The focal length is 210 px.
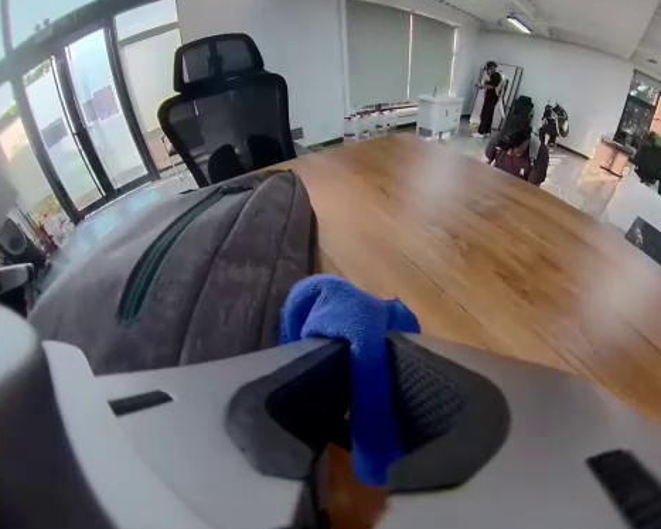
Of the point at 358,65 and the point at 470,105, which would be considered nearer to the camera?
the point at 358,65

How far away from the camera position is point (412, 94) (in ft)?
11.463

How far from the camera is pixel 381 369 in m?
0.101

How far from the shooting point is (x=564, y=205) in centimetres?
29.5

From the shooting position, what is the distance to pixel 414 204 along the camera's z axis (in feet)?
1.209

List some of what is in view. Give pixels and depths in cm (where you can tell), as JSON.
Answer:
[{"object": "backpack", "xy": [183, 273]}, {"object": "blue cloth", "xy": [353, 347], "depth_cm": 10.2}]

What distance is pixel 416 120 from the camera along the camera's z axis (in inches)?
132.88

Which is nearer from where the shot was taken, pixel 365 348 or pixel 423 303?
pixel 365 348

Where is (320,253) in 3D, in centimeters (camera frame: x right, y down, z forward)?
(-1.5, -1.6, 32.0)

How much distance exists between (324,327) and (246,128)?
0.938m

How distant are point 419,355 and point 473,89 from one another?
6565 mm

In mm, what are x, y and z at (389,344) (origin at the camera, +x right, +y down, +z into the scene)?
(28, 40, 101)

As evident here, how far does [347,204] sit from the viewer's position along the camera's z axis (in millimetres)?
396

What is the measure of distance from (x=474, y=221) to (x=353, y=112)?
4.058m

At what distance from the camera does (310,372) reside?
79 millimetres

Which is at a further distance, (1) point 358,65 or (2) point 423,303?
(1) point 358,65

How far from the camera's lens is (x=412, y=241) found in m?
0.309

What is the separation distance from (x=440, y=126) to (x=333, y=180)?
4182 mm
